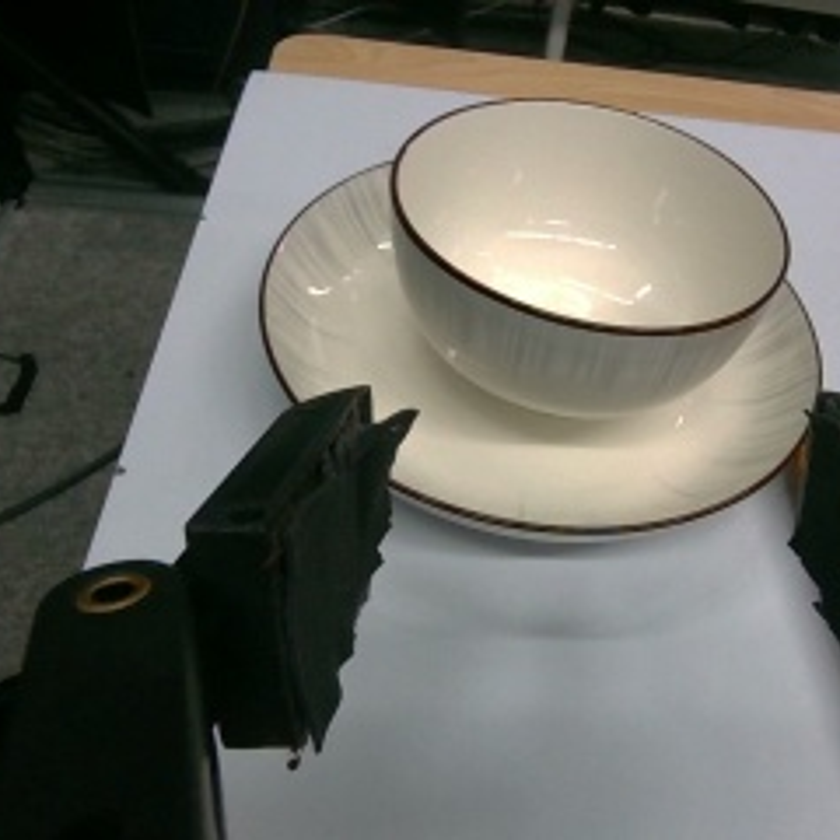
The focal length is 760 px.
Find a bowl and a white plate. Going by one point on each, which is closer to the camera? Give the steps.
Bowl: at (589, 239), depth ≈ 27.8 cm
White plate: at (540, 477), depth ≈ 23.0 cm
Comparison: 23.0 < 27.8
Closer: white plate
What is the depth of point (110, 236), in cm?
124.4
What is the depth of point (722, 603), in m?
0.219
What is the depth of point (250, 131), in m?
0.348
